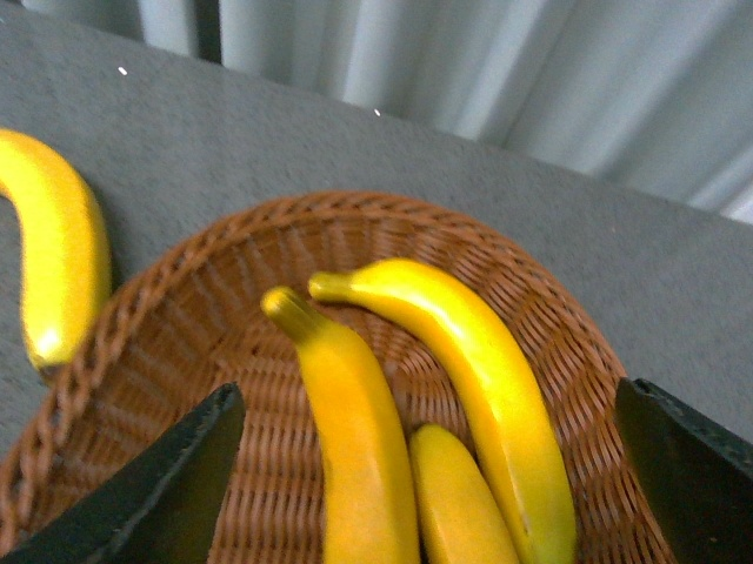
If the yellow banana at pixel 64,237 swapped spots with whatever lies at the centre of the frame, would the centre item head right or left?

Left

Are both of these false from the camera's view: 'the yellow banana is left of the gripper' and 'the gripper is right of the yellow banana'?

No

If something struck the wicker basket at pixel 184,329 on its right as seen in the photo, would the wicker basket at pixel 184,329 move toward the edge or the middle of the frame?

The edge

